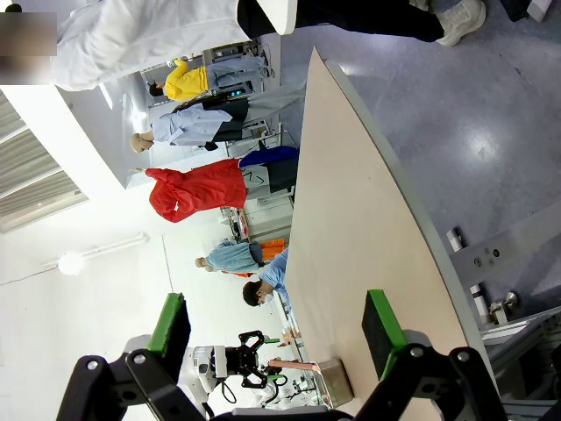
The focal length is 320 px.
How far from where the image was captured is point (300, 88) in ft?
7.955

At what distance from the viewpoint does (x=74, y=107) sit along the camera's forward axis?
3.090 m

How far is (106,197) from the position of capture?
14.889 feet

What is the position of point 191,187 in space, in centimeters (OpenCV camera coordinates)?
(-73.0, -22.7, 248.9)

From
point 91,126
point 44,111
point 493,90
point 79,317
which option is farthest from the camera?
point 79,317

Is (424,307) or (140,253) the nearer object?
(424,307)

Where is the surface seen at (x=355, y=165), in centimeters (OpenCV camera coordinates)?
(8.3, -5.6, 34.9)

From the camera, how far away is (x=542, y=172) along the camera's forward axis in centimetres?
76.8

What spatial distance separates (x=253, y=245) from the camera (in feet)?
14.373

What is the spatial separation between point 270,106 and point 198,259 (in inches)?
104.02

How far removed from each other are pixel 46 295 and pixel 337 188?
564.2 cm

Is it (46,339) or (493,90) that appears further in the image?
(46,339)

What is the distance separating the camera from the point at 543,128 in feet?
2.369

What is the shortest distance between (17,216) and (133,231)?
2294 mm

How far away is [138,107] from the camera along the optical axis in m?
5.313

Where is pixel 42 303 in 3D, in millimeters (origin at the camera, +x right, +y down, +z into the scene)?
(-3979, 1454, 4070)

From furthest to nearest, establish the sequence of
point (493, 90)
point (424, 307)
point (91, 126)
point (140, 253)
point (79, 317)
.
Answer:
point (140, 253)
point (79, 317)
point (91, 126)
point (493, 90)
point (424, 307)

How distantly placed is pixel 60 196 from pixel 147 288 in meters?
2.179

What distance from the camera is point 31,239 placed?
4.330m

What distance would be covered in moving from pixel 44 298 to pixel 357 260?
18.498ft

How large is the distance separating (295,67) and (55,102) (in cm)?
267.2

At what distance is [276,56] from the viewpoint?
130.26 inches

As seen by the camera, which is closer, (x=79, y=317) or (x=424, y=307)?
(x=424, y=307)
